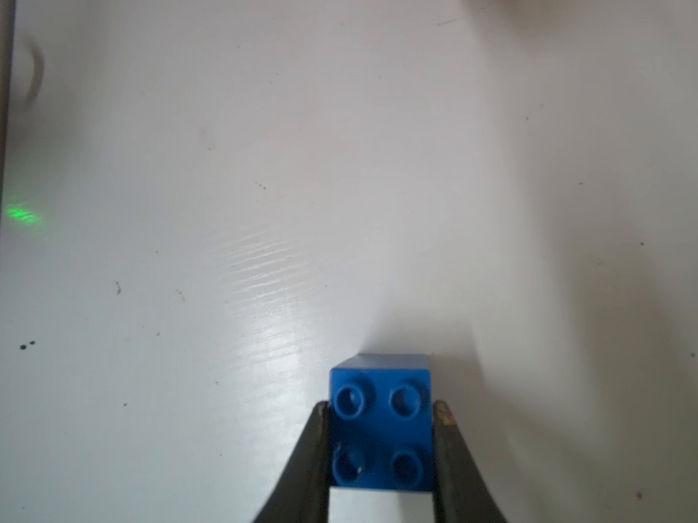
- depth of the blue brick seen at <381, 435>: 0.085 m
- the point at <512, 50> camera range: 0.133 m
- far object the point at <696, 266> vs the point at <93, 389>: The point at <93, 389>
- depth reading for the point at <554, 467>: 0.104 m
